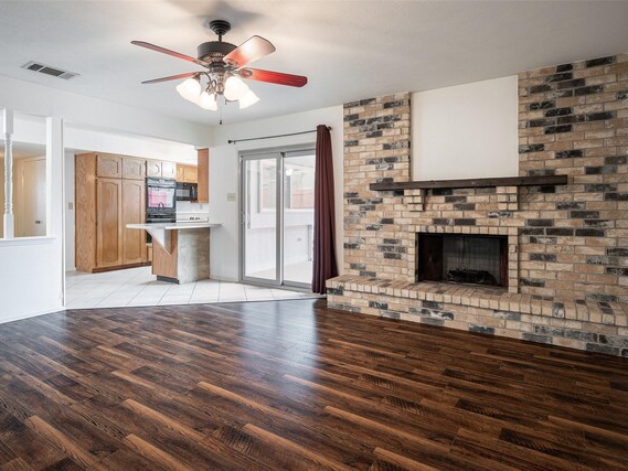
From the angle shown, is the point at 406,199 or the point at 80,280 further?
the point at 80,280

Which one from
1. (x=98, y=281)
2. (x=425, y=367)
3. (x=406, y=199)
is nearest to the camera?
(x=425, y=367)

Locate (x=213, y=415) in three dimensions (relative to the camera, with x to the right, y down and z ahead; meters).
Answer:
(-0.55, 0.99, 2.17)

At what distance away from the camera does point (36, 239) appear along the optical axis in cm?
428

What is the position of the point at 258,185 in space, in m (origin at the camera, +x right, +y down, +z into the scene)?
(-0.86, -0.77, 6.15)

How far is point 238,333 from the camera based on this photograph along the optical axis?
3646 mm

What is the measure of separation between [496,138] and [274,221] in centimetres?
324

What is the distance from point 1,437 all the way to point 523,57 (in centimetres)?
460

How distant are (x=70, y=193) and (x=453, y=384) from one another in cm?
743

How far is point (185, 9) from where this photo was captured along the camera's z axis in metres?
2.67

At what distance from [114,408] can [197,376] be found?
0.57m

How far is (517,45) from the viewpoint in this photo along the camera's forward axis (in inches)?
131

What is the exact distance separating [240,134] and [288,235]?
178cm

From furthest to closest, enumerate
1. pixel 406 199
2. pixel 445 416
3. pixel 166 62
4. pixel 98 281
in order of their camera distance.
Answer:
pixel 98 281 → pixel 406 199 → pixel 166 62 → pixel 445 416

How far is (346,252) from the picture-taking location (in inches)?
201

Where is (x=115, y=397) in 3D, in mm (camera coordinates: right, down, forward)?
(-1194, 974, 2353)

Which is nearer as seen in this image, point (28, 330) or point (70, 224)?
point (28, 330)

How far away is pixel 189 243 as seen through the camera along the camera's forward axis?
6.34 metres

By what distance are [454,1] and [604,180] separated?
2.17m

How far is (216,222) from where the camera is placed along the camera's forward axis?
21.6ft

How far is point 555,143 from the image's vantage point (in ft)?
12.5

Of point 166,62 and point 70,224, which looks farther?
point 70,224

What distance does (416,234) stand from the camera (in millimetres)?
4553
